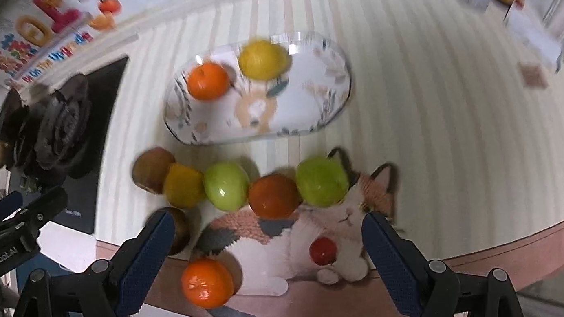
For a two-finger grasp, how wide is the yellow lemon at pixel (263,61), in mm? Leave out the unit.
63
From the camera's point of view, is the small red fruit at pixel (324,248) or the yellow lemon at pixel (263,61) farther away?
yellow lemon
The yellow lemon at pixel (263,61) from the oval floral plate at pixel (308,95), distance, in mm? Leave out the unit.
76
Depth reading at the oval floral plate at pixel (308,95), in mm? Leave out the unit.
329
